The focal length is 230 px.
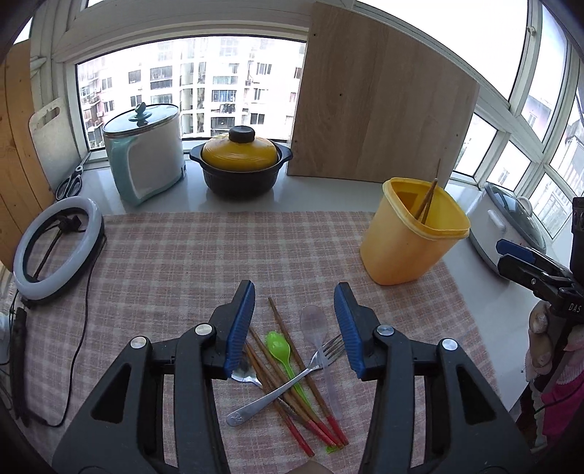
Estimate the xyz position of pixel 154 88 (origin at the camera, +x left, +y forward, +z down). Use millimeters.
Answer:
(347, 399, -356)

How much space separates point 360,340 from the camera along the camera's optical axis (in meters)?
0.072

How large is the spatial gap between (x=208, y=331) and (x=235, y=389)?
19.2cm

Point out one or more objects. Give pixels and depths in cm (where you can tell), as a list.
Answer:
- ring light (55,248)
- metal spoon (245,372): 21.6 cm
- leaning wooden board (380,109): 44.1 cm
- green spoon (279,346): 24.2 cm
- yellow lid (241,160): 36.5 cm
- metal fork (292,383): 21.1 cm

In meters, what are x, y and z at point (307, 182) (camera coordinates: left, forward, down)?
(-0.033, 0.510, -0.110)

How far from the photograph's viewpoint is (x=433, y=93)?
1.369 feet

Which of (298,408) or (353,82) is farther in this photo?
(353,82)

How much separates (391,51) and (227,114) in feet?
1.418

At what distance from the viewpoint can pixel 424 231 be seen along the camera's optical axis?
23.4cm

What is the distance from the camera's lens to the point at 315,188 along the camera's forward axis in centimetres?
49.9

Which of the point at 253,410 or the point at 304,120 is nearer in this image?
the point at 253,410

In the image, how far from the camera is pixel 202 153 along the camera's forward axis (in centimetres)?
37.7

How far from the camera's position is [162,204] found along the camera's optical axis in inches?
14.95

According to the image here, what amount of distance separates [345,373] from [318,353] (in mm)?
44

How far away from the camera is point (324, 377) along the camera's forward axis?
227 millimetres

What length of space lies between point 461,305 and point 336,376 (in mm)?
291

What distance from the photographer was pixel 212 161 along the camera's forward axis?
36.2 cm

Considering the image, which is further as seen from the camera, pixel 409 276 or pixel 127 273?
pixel 409 276
